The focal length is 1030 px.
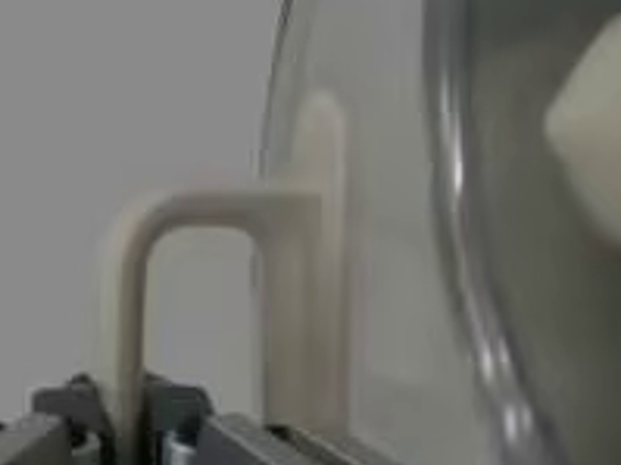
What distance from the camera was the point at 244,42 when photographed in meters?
0.555

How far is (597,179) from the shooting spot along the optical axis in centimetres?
32.3

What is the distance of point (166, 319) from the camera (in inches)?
22.15

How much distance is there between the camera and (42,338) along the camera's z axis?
540 millimetres

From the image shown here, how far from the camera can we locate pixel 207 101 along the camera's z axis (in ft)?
1.815

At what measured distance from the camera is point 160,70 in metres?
0.547

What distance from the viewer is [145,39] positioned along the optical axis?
1.783 ft

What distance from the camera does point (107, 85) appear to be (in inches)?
21.28

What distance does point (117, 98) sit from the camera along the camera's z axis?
54.2 centimetres
